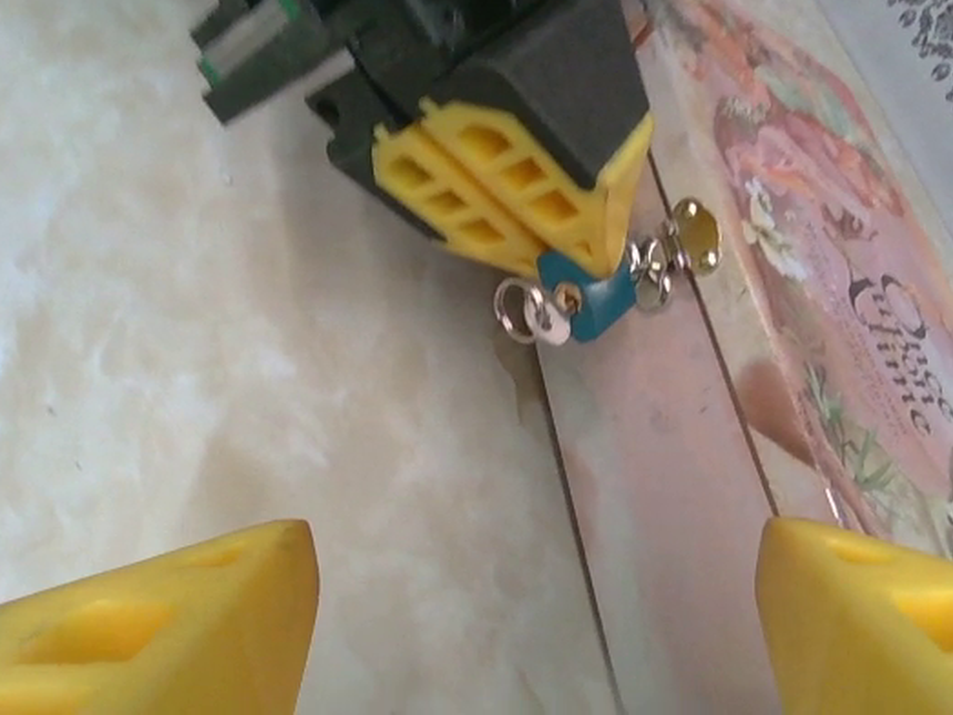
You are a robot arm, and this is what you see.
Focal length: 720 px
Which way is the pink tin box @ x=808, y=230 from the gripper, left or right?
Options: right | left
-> right
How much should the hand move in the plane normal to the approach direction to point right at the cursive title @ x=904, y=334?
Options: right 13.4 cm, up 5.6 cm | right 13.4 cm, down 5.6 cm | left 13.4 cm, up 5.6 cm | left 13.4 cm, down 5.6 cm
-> right 13.4 cm, down 5.6 cm
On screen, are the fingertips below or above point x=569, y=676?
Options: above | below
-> above
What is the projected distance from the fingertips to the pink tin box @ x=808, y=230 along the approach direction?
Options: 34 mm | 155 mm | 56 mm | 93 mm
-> 155 mm
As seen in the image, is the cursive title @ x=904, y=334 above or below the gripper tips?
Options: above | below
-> above
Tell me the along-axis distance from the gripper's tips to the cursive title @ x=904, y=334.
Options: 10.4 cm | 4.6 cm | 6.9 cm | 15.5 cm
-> 15.5 cm
